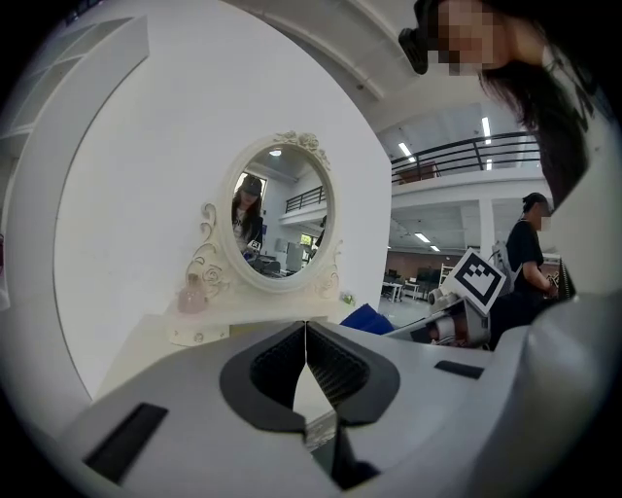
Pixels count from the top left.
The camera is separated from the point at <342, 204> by 735 mm.
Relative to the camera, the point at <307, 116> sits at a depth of 594 mm.
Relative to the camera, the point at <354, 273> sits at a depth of 829 mm.
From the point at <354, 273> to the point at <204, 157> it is 890 mm.
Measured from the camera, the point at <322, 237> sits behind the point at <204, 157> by 342 mm.
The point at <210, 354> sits 55 mm from the camera.
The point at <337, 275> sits 737 mm from the camera.
